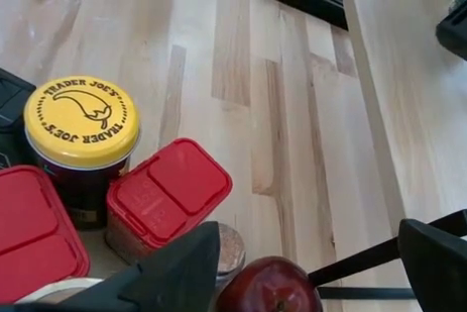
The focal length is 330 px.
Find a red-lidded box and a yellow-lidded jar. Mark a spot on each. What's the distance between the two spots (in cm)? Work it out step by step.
Red-lidded box: pixel (19, 247), depth ≈ 14.3 cm
Yellow-lidded jar: pixel (82, 121), depth ≈ 15.1 cm
Difference across the image ≈ 6.2 cm
Depth difference = 15.1 - 14.3 = 0.8 cm
Total distance = √(difference across the image² + depth difference²) = √(6.2² + 0.8²) = 6.3 cm
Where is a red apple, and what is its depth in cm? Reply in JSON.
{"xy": [268, 306], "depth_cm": 19.4}
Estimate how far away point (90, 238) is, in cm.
22.9
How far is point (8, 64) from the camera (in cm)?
25.4
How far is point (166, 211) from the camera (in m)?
0.180
